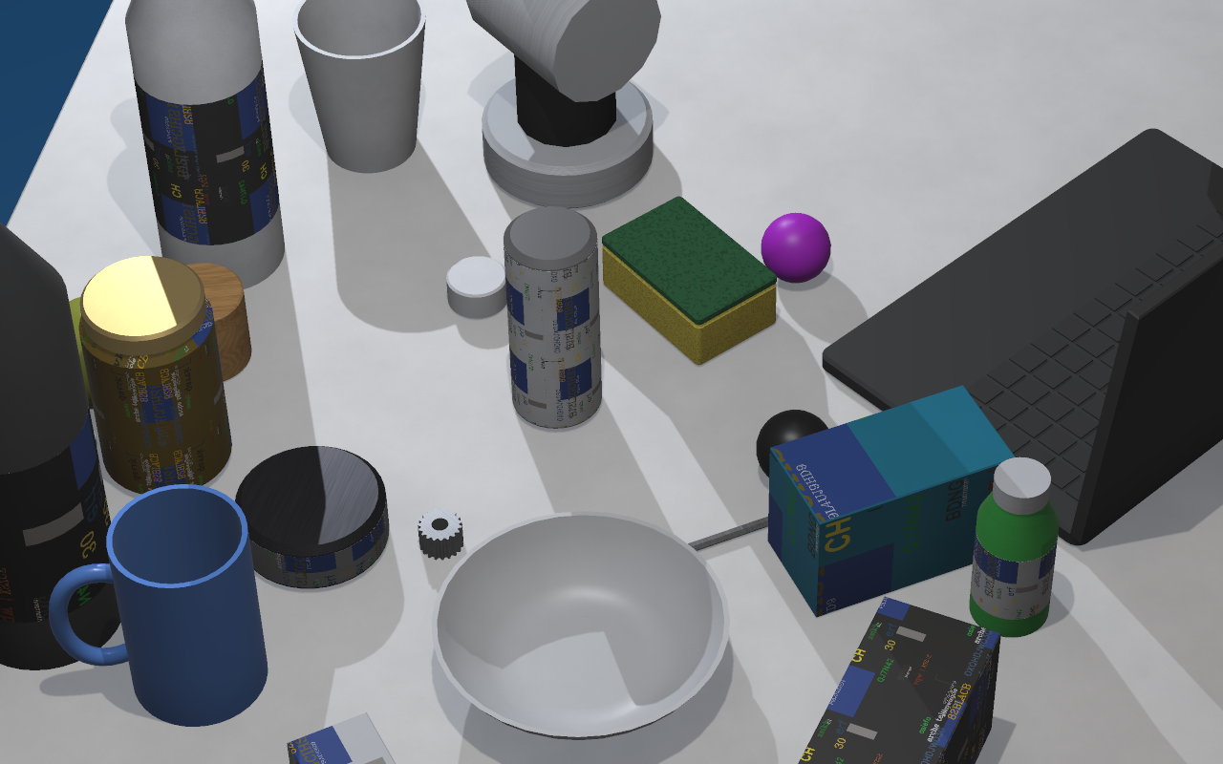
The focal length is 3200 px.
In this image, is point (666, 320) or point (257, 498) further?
point (666, 320)

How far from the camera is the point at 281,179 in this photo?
2036 millimetres

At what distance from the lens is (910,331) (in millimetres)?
1909

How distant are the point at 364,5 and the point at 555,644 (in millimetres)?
488

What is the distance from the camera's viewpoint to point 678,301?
189.0 centimetres

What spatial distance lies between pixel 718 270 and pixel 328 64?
277mm

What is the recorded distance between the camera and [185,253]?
76.52 inches

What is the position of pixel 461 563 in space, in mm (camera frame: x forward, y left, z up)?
(1748, 82, -100)

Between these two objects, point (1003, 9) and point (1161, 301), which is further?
point (1003, 9)

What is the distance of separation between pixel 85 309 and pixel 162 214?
0.593 feet

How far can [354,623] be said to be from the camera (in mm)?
1769

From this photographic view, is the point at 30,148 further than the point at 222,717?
Yes

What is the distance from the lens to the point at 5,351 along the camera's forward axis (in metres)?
1.587

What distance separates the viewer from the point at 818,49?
83.46 inches

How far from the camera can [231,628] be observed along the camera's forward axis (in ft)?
5.507

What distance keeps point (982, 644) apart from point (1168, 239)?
416 millimetres

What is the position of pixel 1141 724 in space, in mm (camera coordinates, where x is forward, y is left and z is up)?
(1708, -283, -183)
